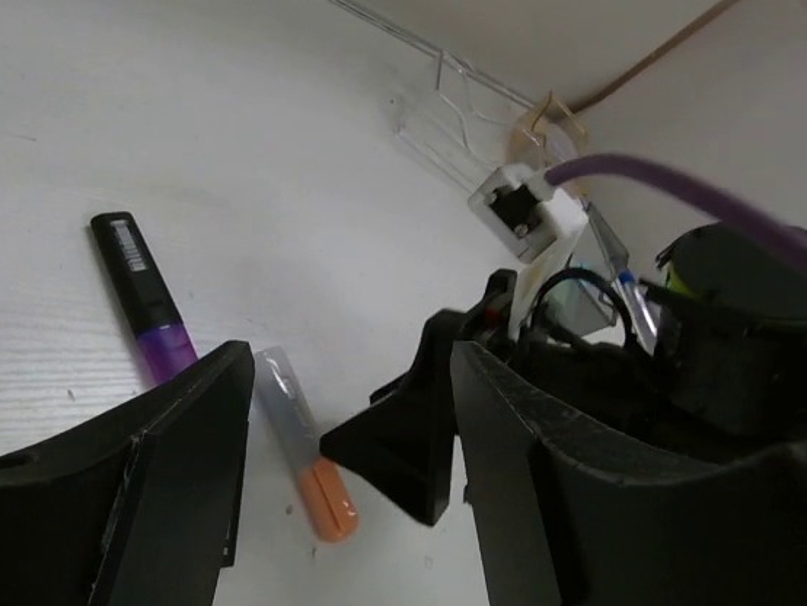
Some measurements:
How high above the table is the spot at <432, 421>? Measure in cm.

11.5

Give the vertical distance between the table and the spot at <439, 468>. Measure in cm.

10.6

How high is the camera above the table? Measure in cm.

29.1

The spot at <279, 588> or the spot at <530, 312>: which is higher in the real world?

spot at <530, 312>

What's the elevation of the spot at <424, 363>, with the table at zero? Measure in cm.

12.9

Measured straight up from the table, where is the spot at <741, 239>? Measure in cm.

25.3

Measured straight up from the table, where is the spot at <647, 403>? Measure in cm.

19.2

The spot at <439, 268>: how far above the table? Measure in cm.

0.0

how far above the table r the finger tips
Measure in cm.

18.3

